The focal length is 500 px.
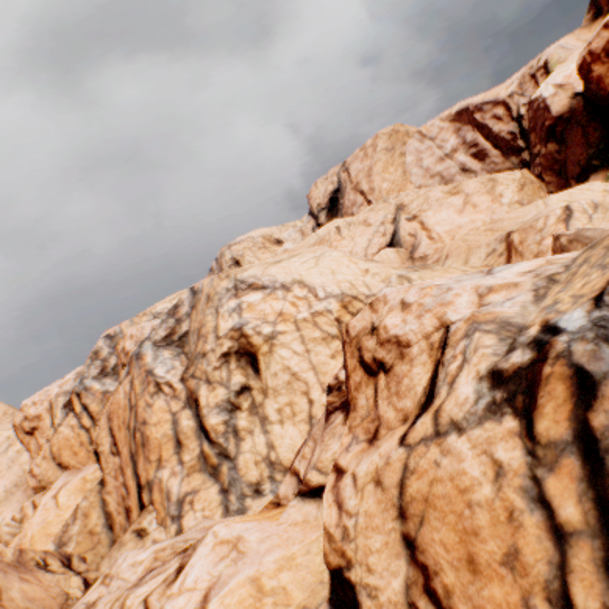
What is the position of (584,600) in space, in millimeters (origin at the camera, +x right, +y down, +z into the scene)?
(3163, 3343, 5188)

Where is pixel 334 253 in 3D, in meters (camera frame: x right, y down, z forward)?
(1.95, -2.94, 29.11)

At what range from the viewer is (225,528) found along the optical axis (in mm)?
14390

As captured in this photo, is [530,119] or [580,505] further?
[530,119]

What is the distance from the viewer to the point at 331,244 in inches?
1736

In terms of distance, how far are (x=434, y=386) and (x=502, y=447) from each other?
2.17m

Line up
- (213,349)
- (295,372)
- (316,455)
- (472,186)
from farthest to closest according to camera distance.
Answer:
(472,186), (213,349), (295,372), (316,455)

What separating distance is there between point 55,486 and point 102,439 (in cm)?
1010

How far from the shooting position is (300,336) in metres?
24.8

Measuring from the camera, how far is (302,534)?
508 inches

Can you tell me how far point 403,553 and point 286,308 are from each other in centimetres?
1844

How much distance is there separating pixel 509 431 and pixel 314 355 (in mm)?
17922

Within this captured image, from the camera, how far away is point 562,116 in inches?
1871

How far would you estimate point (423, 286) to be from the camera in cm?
1048

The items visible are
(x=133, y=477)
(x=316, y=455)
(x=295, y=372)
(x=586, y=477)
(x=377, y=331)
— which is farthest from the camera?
(x=133, y=477)

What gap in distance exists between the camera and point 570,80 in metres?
48.8

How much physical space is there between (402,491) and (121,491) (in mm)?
28332

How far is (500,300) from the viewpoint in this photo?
893cm

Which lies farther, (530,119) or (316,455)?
(530,119)

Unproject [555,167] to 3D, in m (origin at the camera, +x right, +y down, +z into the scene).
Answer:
(26.74, -14.55, 49.75)

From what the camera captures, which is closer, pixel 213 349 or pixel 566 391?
pixel 566 391

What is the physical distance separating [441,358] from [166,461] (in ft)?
67.0

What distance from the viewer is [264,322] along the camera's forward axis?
25.6m
